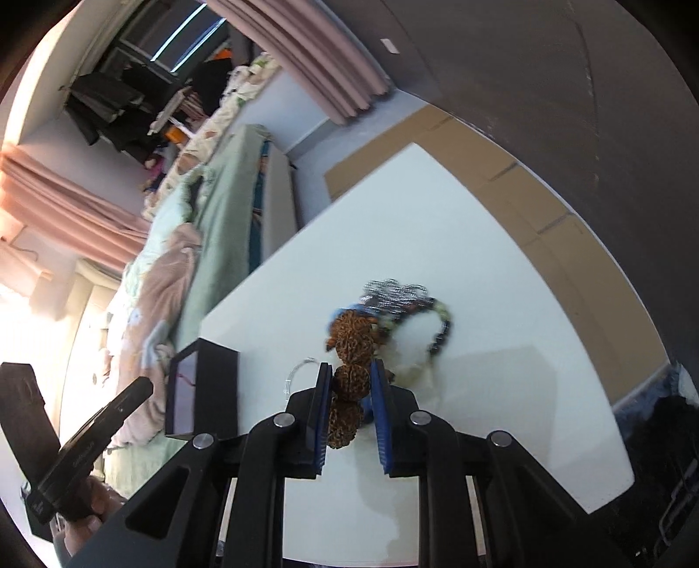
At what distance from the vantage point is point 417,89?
1025mm

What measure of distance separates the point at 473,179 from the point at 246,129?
119.7 centimetres

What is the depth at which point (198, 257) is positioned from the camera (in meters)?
0.620

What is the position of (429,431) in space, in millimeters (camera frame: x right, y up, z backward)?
(23, -38, -69)

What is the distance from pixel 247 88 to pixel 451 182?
165.0 cm

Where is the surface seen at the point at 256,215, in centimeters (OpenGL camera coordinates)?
(-32.9, 29.6, -87.9)

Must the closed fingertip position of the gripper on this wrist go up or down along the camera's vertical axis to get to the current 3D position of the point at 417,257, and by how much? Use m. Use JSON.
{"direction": "up", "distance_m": 0.071}

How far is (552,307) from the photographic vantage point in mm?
130

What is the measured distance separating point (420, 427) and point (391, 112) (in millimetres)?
1593

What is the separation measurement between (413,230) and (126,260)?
2.561m

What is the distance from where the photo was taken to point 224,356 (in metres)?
0.303

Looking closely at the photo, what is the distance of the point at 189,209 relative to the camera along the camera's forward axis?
0.809 meters

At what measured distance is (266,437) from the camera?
0.067 meters

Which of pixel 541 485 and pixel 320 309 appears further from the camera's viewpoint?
pixel 320 309

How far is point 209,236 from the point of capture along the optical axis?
0.650m

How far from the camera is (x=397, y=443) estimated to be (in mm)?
69

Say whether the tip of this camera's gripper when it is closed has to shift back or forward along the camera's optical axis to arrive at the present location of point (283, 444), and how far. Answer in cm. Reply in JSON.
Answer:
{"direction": "back", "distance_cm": 6.0}

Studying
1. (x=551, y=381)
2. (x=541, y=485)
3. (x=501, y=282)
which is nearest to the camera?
(x=541, y=485)

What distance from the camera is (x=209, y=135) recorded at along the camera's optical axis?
1.323 meters

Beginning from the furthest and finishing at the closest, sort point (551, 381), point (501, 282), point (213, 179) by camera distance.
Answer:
1. point (213, 179)
2. point (501, 282)
3. point (551, 381)

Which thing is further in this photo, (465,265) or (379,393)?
(465,265)

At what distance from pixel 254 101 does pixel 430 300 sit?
1721mm

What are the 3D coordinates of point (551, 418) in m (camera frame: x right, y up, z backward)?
(0.114, -0.067, -0.108)

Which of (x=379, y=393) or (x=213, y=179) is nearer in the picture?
(x=379, y=393)

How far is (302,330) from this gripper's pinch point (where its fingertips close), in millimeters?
144

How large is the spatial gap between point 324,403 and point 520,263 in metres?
0.152

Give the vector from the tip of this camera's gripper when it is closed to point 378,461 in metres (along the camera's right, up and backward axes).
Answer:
(0.020, -0.078, -0.036)
